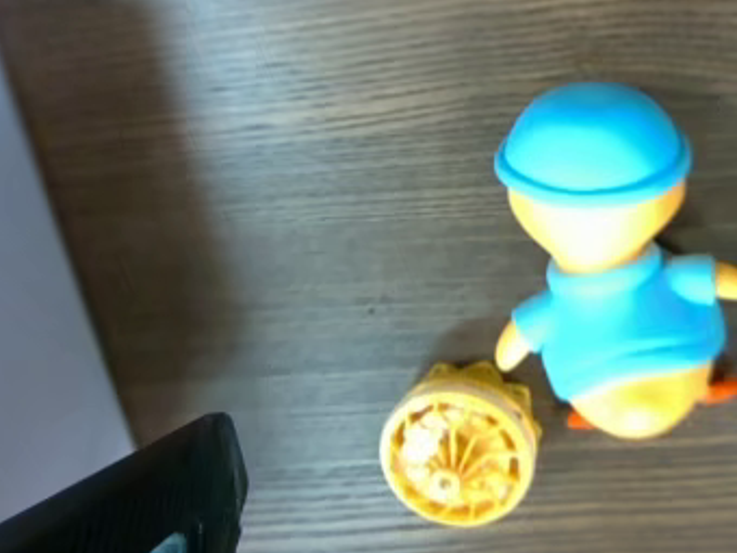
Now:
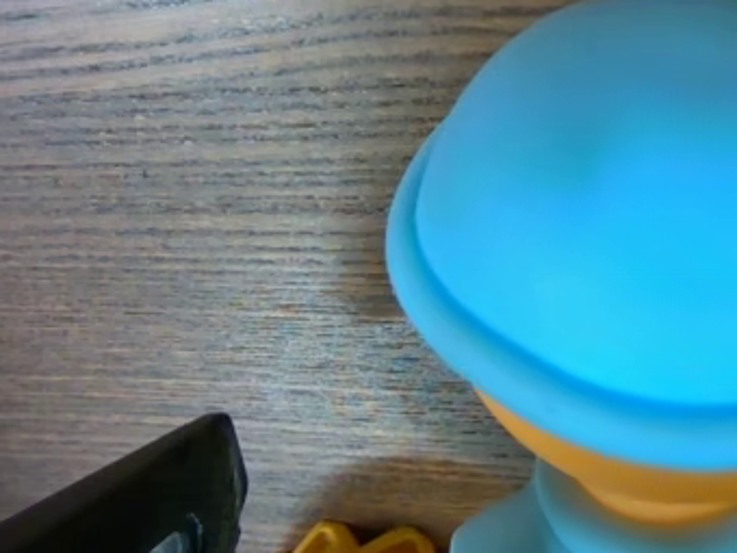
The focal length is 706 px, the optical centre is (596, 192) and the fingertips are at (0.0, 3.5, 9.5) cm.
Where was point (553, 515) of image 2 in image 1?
[552, 279]
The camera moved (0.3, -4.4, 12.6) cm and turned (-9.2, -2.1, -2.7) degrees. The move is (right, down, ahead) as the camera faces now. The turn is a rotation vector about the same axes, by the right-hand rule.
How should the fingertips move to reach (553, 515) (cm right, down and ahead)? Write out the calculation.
Match in image 1: (552, 279)
Lens distortion: small
Without the rotation = (552, 279) rotated by (9.2, 2.1, 2.7) degrees = (577, 164)
Shift in y = 164 - 515 = -351 px
Pixels from centre = 164 - 192 = -28 px
Depth = (focal length · move down - pixels from centre · move ahead) / shift = (706 · (-4.4) - (-28) · 12.6) / (-351) = (-3106.4 - (-352.8)) / (-351) = -2753.6 / (-351) = 7.8 cm
Right of the camera = (x - centre x) · depth / focal length = (553 - 596) · 7.8 / 706 = -0.5 cm
Down from the camera = (y - centre y) · depth / focal length = (515 - 192) · 7.8 / 706 = 3.6 cm
From the fingertips = (right, down, depth) - fingertips = (-0.5, 3.6, 7.8) - (0.0, 3.5, 9.5) = (-0.5, 0.1, -1.7) cm
Between the fingers? yes
